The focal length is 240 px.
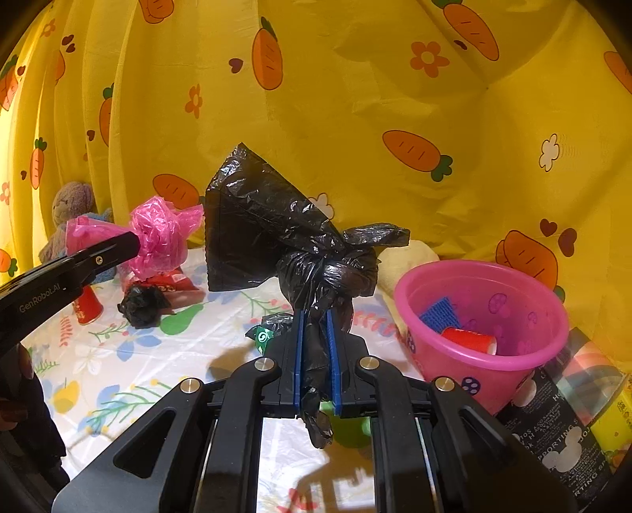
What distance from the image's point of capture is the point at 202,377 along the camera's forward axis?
0.805 ft

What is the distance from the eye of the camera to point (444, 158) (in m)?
0.456

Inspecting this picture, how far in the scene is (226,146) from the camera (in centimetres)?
41.8

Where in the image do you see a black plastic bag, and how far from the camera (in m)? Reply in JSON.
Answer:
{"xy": [284, 237], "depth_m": 0.142}

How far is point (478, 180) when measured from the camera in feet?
1.462

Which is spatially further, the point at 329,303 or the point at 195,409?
the point at 329,303

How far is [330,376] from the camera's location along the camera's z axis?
8.7cm

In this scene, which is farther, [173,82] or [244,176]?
[173,82]

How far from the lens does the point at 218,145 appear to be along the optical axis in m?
0.427

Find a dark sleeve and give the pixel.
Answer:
(24, 395)

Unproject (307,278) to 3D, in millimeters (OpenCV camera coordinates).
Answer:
(-4, 11, 133)

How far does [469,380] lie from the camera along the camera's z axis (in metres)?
0.183

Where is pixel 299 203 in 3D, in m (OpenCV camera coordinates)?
(-0.009, -0.033, 0.144)

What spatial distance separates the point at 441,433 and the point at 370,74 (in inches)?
22.45

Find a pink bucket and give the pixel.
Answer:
(533, 355)

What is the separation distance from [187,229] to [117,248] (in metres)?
0.055

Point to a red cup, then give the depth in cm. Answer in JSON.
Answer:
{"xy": [470, 339], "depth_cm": 25.3}

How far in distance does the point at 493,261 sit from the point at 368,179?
0.327 metres

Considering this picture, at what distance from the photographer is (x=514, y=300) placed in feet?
0.926

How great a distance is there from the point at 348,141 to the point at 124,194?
0.508 meters
